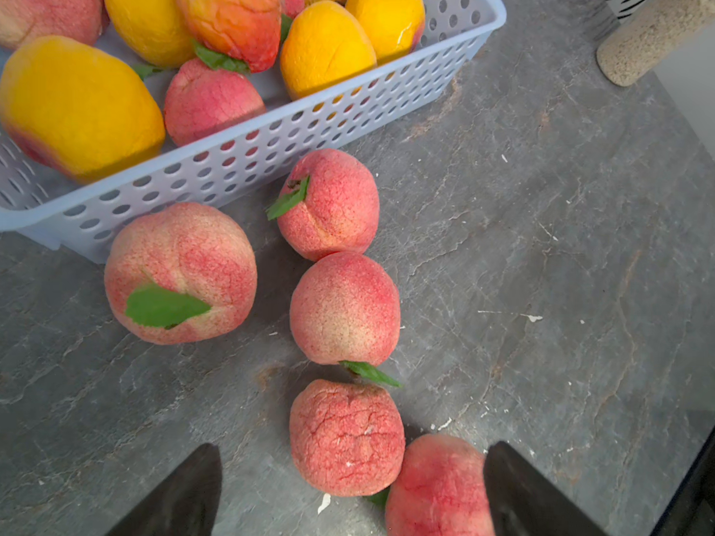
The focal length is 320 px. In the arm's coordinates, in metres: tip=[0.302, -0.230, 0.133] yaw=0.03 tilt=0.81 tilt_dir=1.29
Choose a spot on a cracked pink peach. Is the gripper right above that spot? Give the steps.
Cracked pink peach: pixel (346, 436)
Where the gripper would land: (302, 421)
Offset right in the picture ≈ 0.023 m
Offset up in the picture ≈ -0.008 m
Picture right, in the arm's axes = (cos(yaw), sin(yaw)) = (cos(0.03), sin(0.03)) = (1.000, 0.030)
Picture up, in the arm's axes = (-sin(yaw), cos(yaw)) = (-0.030, 1.000)
Move = offset right * picture right + offset up * picture up = 0.023 * (1.000, 0.030) + (-0.008) * (-0.030, 1.000) = (0.023, -0.007) m
Target = tip + move = (0.302, -0.230) + (0.023, -0.007) = (0.325, -0.237) m
Length of the move = sqrt(0.023^2 + (-0.007)^2) = 0.024 m
Lined up (within 0.02 m)? 0.024 >= 0.02, so no
